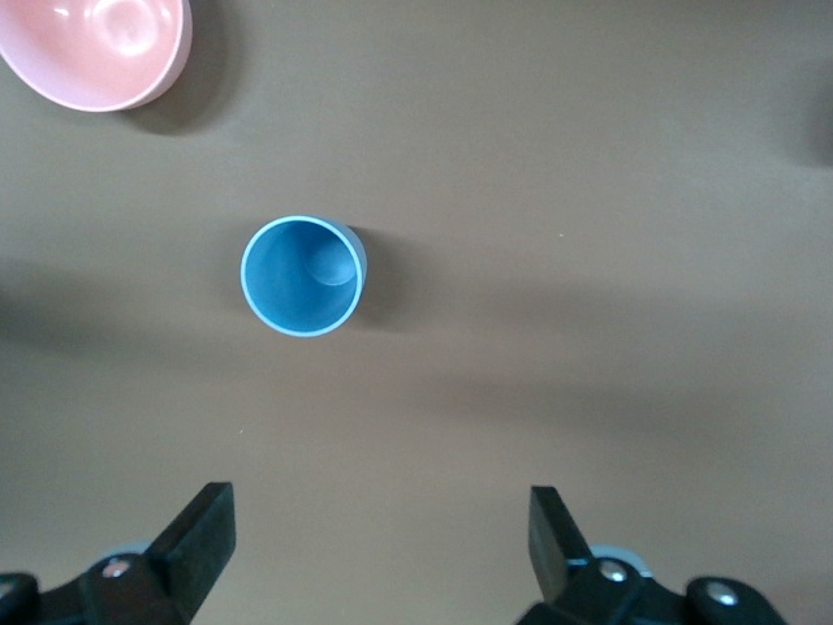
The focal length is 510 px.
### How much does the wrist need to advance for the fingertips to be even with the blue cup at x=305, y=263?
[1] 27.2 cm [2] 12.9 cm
1

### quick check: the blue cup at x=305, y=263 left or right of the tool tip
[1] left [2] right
1

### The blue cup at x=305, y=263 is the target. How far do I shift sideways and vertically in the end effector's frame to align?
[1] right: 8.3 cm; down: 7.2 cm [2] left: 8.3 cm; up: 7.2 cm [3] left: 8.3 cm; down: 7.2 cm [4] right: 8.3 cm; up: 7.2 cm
2

